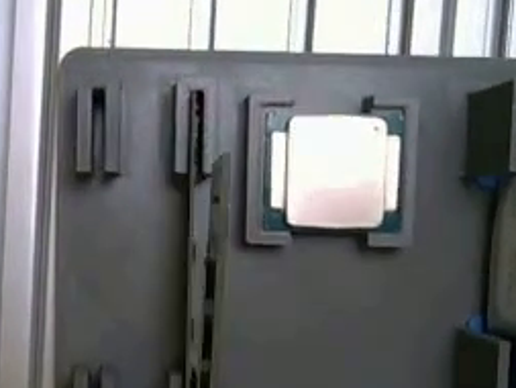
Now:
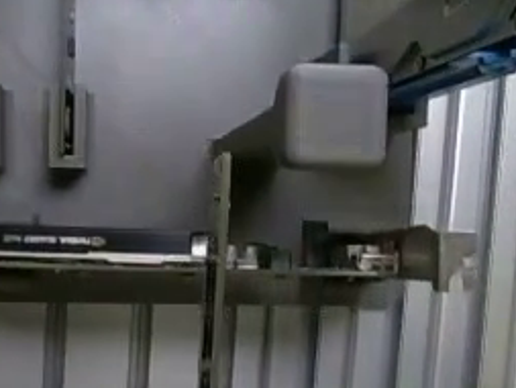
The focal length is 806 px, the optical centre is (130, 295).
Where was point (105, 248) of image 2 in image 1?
out of view
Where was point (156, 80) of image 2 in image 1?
[280, 353]
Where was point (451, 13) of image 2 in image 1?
out of view
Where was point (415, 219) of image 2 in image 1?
out of view
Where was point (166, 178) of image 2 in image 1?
out of view
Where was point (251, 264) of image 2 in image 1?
out of view
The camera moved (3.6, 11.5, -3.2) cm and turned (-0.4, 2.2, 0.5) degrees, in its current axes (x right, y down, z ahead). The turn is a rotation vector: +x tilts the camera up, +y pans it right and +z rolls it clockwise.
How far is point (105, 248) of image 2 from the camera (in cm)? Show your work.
In image 1: out of view, so can't triangulate
Estimated depth ≈ 28.8 cm
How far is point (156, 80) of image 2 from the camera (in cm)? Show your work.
In image 1: (280, 353)
Lens distortion: small
With the camera's turn undone = (280, 353) rotated by (0.4, -2.2, -0.5) degrees = (249, 346)
Shift in y = 346 − 80 = 266 px
Pixels from centre = 346 − 295 = 51 px
Depth = (focal length × move down − pixels from centre × move ahead) ÷ shift = (806 × 11.5 − 51 × (-3.2)) ÷ 266 = (9269 − (-163.2)) ÷ 266 = 9432.2 ÷ 266 = 35.5 cm
